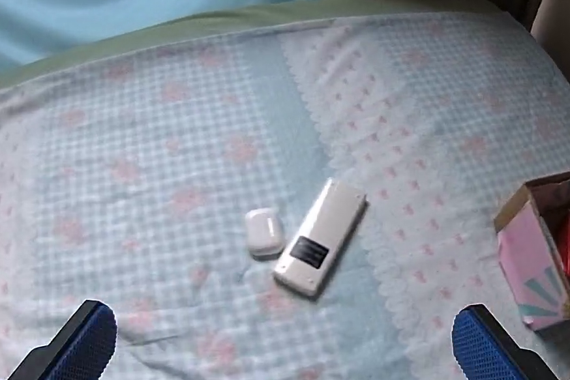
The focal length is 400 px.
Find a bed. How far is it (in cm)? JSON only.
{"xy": [156, 158], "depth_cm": 56.4}
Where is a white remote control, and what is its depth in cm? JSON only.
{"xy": [320, 244], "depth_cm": 48.2}
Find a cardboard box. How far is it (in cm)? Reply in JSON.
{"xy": [534, 272], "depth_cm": 41.8}
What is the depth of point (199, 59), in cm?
67.1
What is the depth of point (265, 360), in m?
0.42
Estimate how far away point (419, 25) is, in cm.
73.4
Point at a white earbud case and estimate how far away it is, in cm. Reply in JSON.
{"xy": [263, 233], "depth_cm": 49.6}
